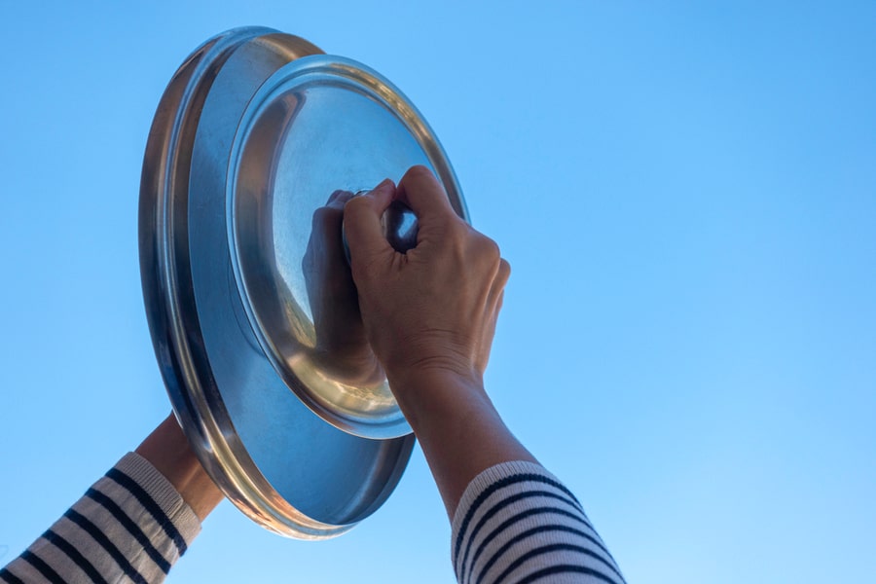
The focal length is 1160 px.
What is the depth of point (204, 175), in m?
0.59
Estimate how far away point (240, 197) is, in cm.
61.0
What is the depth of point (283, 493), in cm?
60.4
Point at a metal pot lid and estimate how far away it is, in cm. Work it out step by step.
Location: (275, 273)
Edges: (260, 31), (291, 533)
Apparent size = √((291 - 260)² + (533 - 31)²) = 503 px
True size ≈ 27.0 cm
Distance = focal length × true size / apparent size = 1160 × 27.0 / 503 = 62.3 cm
